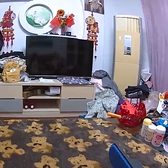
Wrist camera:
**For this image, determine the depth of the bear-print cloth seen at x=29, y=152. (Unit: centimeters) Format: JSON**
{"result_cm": 47.7}

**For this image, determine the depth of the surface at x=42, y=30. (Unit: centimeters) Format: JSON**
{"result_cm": 214.3}

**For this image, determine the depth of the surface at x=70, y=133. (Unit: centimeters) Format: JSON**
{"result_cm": 68.6}

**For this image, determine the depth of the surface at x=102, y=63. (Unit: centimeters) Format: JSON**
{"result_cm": 260.2}

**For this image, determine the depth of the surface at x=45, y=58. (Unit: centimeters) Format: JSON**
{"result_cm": 208.6}

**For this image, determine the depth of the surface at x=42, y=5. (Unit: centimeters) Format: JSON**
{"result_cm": 208.1}

